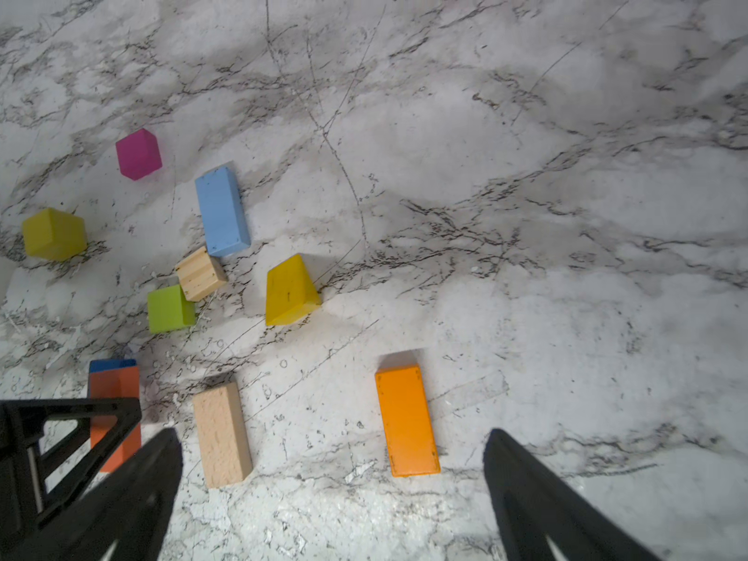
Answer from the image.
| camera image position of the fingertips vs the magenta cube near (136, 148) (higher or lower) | Lower. |
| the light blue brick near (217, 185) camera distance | 24.3 centimetres. |
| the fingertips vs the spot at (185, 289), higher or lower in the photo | Lower. |
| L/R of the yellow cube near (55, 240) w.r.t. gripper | Left. |
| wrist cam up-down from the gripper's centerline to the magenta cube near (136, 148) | 5.4 centimetres up. |
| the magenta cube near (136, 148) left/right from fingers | 16.3 centimetres left. |
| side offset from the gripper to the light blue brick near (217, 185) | 8.7 centimetres left. |
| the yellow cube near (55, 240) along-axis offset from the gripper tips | 18.0 centimetres. |
